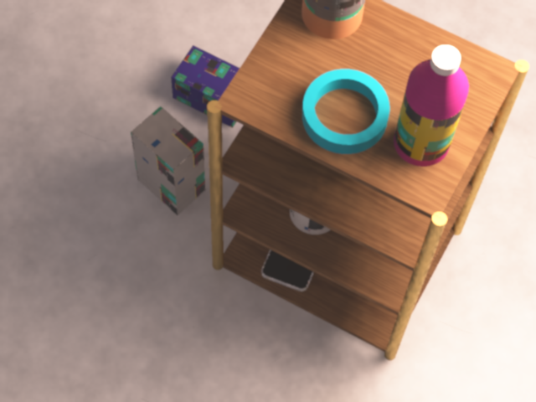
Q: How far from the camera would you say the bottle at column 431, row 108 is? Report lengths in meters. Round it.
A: 1.4 m
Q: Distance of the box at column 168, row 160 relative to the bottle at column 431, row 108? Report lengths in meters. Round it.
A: 0.6 m
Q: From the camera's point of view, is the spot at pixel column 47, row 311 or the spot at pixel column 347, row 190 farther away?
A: the spot at pixel column 47, row 311
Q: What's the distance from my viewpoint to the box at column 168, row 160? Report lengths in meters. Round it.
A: 1.9 m
